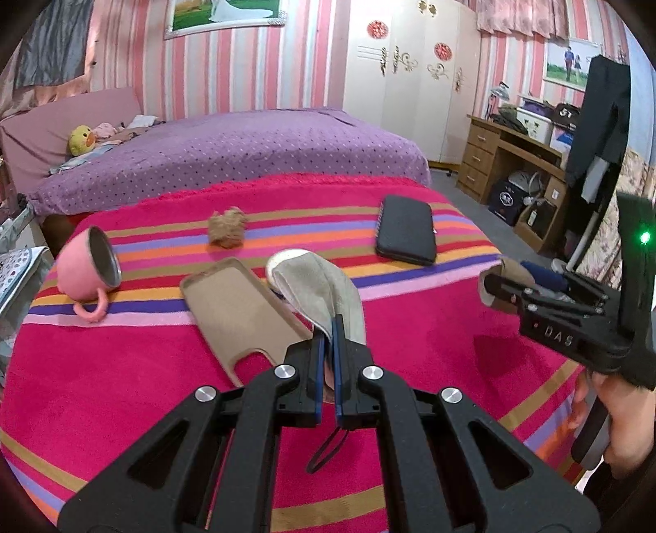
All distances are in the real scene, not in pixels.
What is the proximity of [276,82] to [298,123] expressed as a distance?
151.6 cm

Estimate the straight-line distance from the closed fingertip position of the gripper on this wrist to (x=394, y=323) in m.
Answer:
0.110

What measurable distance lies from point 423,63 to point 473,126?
82.8cm

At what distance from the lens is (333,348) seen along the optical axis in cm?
10.1

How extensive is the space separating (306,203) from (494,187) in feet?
6.733

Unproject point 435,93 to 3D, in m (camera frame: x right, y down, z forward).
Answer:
(1.102, -1.720, 2.011)

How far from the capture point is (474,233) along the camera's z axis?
364mm

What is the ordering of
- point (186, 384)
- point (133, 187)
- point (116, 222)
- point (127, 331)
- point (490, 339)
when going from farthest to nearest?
point (133, 187) > point (116, 222) > point (490, 339) > point (127, 331) > point (186, 384)

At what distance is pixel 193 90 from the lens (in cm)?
196.7

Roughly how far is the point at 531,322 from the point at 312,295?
135mm

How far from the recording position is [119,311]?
0.634 ft

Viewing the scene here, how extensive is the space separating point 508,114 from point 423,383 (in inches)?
95.56

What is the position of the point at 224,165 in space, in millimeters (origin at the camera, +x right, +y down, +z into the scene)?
(-384, -356, 837)

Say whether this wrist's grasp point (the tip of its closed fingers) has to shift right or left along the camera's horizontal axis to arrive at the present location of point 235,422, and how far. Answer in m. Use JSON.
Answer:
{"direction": "left", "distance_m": 0.028}

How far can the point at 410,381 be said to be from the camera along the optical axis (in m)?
0.175

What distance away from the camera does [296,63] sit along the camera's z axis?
2.080 metres

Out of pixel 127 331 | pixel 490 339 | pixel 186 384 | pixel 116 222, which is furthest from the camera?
pixel 116 222

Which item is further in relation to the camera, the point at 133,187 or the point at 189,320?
the point at 133,187

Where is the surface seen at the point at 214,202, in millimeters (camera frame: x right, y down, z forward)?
(-170, -88, 349)

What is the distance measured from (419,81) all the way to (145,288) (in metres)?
2.704

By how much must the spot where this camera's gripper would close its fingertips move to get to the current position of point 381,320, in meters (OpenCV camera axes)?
(0.049, 0.019, 0.092)

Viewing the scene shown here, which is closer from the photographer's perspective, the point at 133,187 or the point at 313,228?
the point at 313,228

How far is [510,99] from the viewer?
1.609 meters

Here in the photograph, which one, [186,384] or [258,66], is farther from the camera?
[258,66]

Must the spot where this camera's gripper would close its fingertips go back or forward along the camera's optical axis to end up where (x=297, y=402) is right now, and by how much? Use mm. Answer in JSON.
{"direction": "back", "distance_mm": 61}

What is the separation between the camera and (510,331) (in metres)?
0.212

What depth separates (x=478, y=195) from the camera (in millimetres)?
1892
